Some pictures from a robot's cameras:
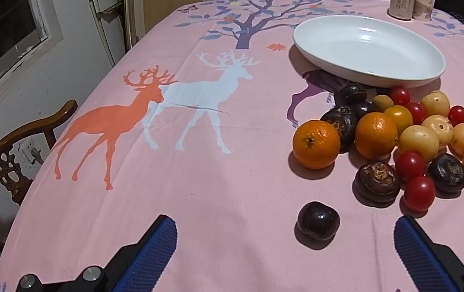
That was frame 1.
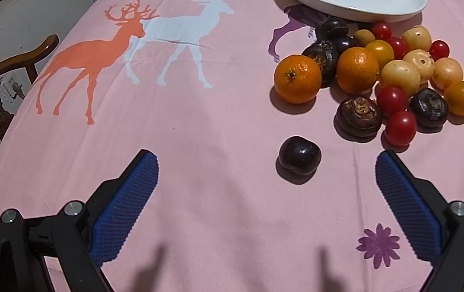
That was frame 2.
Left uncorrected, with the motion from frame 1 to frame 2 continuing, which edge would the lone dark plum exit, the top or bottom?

top

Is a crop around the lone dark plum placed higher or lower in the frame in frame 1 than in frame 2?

lower

